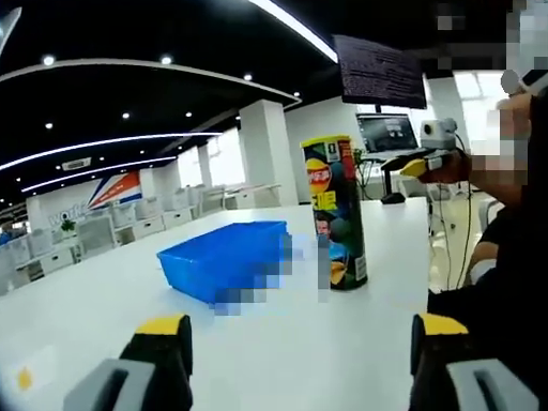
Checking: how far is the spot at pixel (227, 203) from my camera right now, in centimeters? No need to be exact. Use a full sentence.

Looking through the camera, the spot at pixel (227, 203) is about 323 cm away.

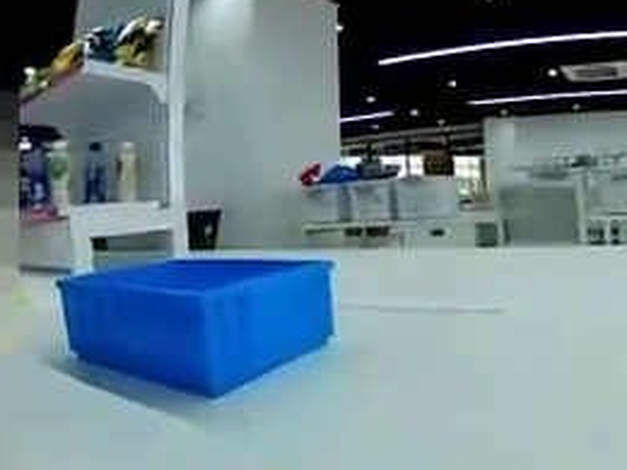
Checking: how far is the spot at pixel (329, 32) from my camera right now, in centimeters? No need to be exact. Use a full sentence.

Looking through the camera, the spot at pixel (329, 32) is about 395 cm away.

